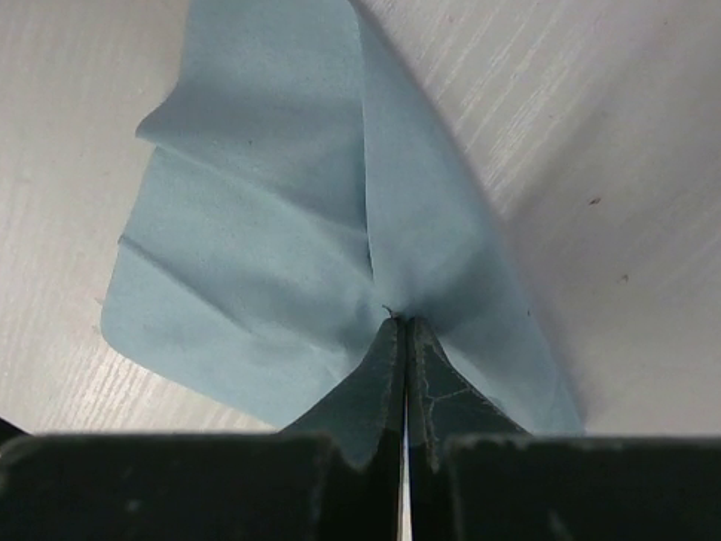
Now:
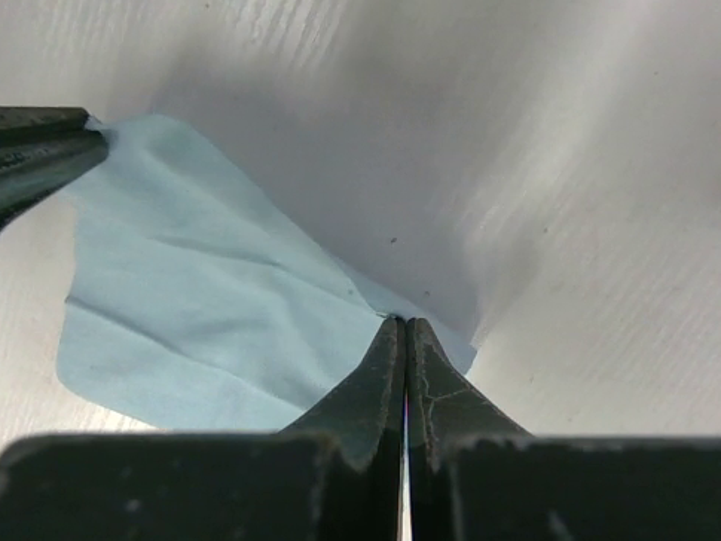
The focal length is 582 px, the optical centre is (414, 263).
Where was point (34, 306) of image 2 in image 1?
[81, 238]
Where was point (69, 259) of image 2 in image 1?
[130, 181]
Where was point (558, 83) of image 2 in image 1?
out of view
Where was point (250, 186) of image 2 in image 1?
[396, 105]
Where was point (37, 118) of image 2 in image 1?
moved
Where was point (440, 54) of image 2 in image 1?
out of view
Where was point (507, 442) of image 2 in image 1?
on the gripper
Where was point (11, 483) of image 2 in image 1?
on the gripper
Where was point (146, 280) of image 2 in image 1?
[232, 219]
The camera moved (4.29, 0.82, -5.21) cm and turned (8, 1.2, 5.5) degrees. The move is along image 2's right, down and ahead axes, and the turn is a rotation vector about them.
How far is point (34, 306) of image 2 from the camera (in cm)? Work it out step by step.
Same point in image 1: (81, 238)
Lens distortion: small
With the camera's turn undone = (81, 238) rotated by (-8, -1.2, -5.5) degrees = (65, 353)
Parallax in y = 353 − 306 = 47 px
Pixels from centre = 353 − 263 = 90 px
Depth = (focal length × move down − pixels from centre × move ahead) / parallax = (582 × 0.82 − 90 × (-5.21)) / 47 = (477.24 − (-468.9)) / 47 = 946.14 / 47 = 20.1 cm
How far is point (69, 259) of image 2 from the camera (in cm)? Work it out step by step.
Same point in image 1: (130, 181)
Lens distortion: small
With the camera's turn undone = (130, 181) rotated by (-8, -1.2, -5.5) degrees = (114, 290)
Parallax in x = 114 − 69 = 45 px
Pixels from centre = 114 − 414 = -300 px
Depth = (focal length × move right − pixels from centre × move ahead) / parallax = (582 × 4.29 − (-300) × (-5.21)) / 45 = (2496.78 − 1563) / 45 = 933.78 / 45 = 20.8 cm
